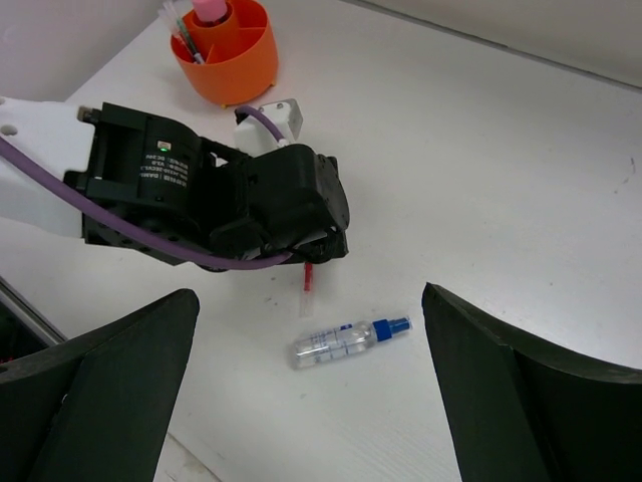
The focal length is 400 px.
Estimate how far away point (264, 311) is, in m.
0.477
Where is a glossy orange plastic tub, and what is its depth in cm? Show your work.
Location: (237, 47)
Opposite edges: (182, 67), (274, 40)
Apparent size = √((274 − 182)² + (67 − 40)²) = 96 px
True size ≈ 13.9 cm
Depth = focal length × true size / apparent size = 400 × 13.9 / 96 = 57.9 cm
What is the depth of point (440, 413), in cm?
40.5
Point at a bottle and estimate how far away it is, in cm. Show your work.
Location: (346, 340)
Opposite edges: (294, 355), (410, 322)
Apparent size = √((410 − 294)² + (355 − 322)²) = 121 px
True size ≈ 13.0 cm
Depth = focal length × true size / apparent size = 400 × 13.0 / 121 = 43.0 cm
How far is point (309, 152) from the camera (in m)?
0.263
